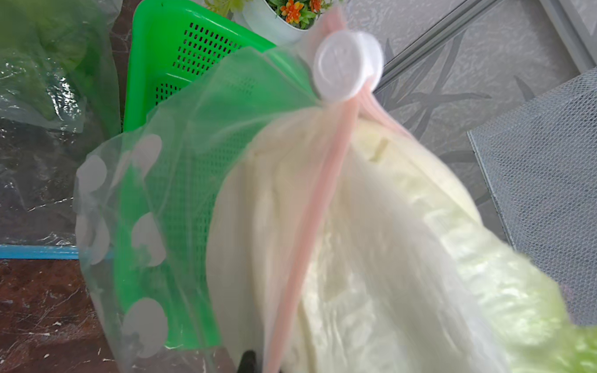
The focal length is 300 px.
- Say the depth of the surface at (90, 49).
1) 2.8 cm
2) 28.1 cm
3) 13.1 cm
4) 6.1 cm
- 2) 28.1 cm
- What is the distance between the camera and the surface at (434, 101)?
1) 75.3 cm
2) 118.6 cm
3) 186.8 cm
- 1) 75.3 cm
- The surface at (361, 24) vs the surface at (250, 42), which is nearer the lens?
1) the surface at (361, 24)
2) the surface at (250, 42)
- 2) the surface at (250, 42)
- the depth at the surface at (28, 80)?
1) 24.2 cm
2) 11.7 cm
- 1) 24.2 cm
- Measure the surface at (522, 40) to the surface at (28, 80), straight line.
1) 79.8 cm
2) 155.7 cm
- 1) 79.8 cm
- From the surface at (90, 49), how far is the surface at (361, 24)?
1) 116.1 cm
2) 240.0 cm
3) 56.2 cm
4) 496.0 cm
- 3) 56.2 cm
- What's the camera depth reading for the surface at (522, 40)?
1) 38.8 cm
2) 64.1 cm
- 2) 64.1 cm
